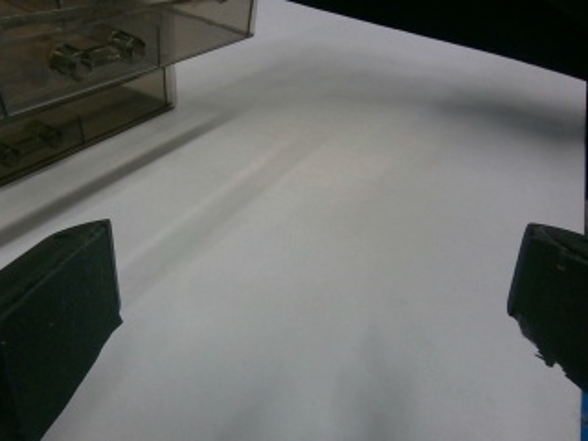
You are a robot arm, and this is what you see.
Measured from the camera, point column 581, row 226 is 0.253 meters away.
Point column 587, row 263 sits 0.070 meters from the camera.
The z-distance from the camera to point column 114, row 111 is 0.253 meters.
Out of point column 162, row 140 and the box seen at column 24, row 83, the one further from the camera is point column 162, row 140.
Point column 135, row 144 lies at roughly 0.256 meters from the camera.
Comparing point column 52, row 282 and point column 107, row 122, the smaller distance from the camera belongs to point column 52, row 282.
